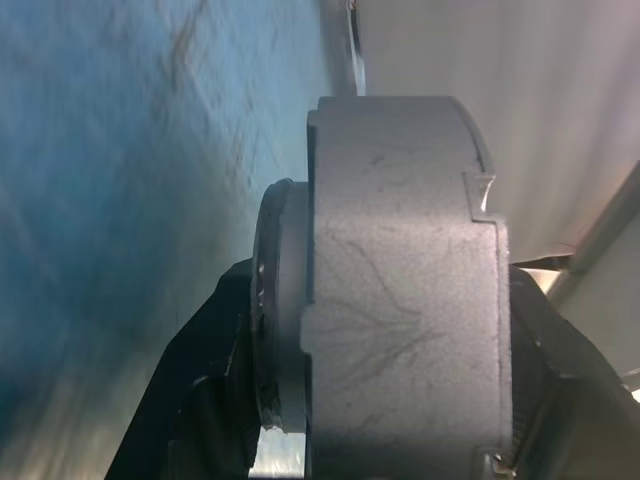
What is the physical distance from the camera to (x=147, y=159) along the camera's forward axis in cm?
10.0

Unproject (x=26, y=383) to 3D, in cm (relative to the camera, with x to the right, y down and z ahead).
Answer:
(-5.0, 2.4, 6.6)

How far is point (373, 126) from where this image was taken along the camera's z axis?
0.226 feet

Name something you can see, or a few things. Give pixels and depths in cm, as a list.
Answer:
- housing (400, 271): 5.7 cm

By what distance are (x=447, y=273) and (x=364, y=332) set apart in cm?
1.5

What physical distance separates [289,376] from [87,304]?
0.04 meters

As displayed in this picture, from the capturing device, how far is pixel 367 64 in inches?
23.13

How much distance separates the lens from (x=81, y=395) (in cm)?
7.6

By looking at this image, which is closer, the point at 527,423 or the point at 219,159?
the point at 527,423

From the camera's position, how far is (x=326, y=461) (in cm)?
5.6

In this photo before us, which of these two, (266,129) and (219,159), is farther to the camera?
(266,129)

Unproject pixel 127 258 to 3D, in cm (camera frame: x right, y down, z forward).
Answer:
(-4.4, 0.4, 9.0)

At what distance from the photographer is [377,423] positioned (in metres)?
0.05

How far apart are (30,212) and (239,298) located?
0.131 feet

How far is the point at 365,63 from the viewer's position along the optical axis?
586mm

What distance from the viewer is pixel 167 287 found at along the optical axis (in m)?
0.10

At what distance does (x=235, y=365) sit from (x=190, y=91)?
90mm
